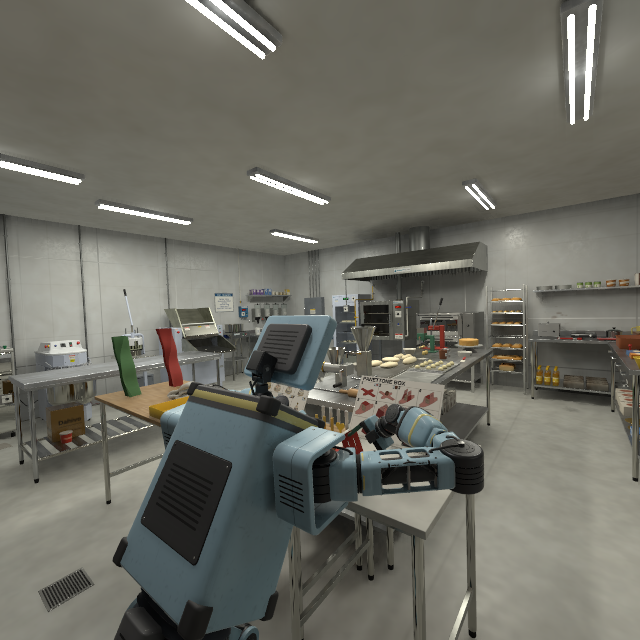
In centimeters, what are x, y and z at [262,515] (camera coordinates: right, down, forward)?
(-12.9, 43.9, 72.9)

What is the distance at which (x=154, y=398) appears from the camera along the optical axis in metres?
2.376

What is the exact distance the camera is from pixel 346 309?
6.366 metres

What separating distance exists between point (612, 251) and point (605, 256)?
9.9 cm

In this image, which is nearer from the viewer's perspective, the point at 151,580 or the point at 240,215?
the point at 151,580

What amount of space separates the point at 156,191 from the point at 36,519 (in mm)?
3304

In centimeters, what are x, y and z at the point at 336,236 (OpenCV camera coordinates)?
(33.6, -169.9, 660.5)

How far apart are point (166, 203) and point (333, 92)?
9.708 feet

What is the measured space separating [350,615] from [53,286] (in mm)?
5665

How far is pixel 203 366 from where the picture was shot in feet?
19.639

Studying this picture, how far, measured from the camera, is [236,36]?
1.598 metres

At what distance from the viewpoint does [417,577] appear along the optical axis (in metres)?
0.936

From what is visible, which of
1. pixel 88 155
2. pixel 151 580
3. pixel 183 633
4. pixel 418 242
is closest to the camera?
pixel 183 633

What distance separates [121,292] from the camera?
5619 millimetres

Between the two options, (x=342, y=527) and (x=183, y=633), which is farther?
(x=342, y=527)

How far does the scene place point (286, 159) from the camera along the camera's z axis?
311.2 centimetres

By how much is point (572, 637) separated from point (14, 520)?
3.461 meters

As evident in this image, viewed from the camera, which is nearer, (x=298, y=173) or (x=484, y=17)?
(x=484, y=17)

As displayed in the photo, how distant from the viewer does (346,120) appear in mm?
2493

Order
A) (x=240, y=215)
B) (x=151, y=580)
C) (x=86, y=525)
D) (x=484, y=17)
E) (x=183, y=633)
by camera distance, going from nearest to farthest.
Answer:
(x=183, y=633)
(x=151, y=580)
(x=484, y=17)
(x=86, y=525)
(x=240, y=215)

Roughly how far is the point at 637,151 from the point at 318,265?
5.749m

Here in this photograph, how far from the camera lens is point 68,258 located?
5.033 metres

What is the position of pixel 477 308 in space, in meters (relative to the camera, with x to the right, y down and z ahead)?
(2.839, -0.207, 5.852)
